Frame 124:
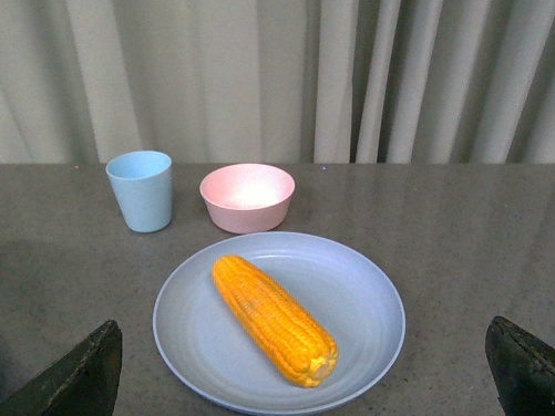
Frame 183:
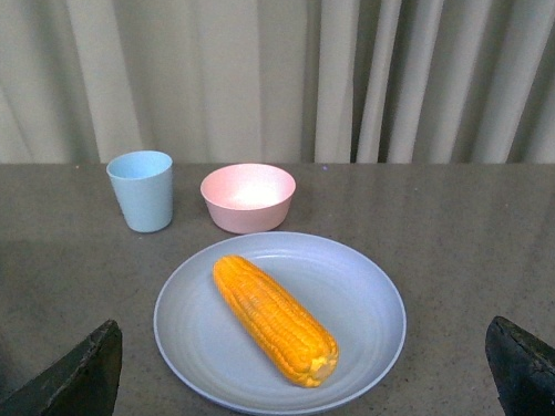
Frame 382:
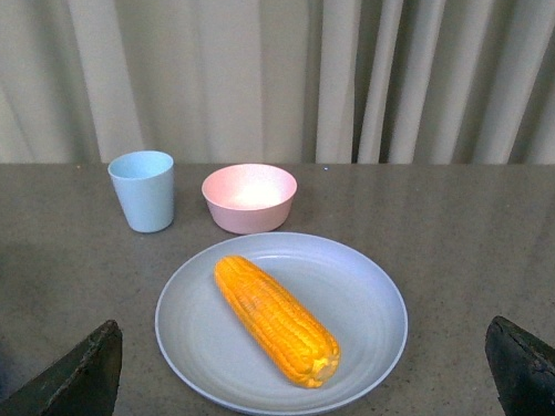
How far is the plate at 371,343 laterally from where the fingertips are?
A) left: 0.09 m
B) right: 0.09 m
B
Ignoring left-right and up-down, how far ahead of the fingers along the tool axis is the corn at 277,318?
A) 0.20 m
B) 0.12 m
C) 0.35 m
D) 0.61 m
A
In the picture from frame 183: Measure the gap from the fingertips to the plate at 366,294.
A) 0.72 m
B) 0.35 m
B
